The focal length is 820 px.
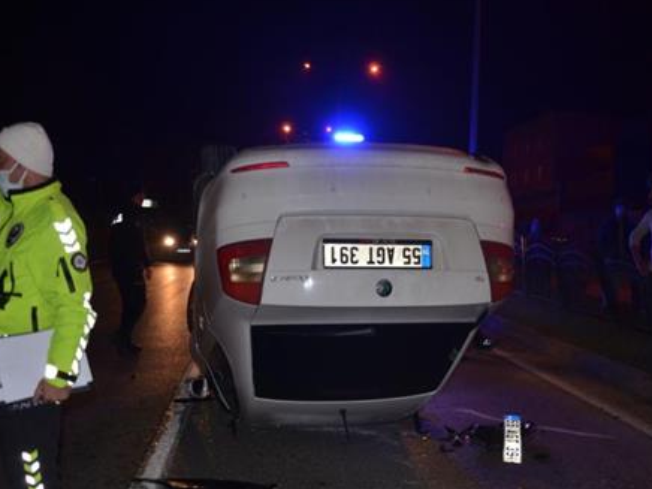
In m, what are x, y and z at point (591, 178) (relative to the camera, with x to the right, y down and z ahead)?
(16.66, -4.13, 51.12)

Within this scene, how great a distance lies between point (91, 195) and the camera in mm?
45343

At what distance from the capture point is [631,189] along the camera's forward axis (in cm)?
4463

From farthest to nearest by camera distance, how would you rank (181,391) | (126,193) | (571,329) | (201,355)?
(571,329), (126,193), (181,391), (201,355)

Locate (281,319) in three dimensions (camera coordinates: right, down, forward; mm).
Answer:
(-242, 412, 4549)

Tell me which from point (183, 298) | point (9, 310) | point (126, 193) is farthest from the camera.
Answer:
point (183, 298)

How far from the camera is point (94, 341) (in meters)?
10.8

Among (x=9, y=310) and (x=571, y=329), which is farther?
(x=571, y=329)

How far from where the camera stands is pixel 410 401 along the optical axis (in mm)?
5098

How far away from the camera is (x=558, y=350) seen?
32.4 ft

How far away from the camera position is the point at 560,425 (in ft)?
20.7

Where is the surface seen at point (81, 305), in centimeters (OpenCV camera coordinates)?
(-92, 23, 315)

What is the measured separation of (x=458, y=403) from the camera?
23.2ft

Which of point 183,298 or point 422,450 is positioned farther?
point 183,298

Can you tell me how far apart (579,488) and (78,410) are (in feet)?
13.4

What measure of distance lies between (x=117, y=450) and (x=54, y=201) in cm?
287

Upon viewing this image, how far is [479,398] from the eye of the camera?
23.8 feet

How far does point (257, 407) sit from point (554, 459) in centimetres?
202

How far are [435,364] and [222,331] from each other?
4.27 ft

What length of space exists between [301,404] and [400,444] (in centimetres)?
117

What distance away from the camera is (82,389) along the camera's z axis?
3.29 metres

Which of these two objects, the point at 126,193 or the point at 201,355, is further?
the point at 126,193

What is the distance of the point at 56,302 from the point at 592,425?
460 cm
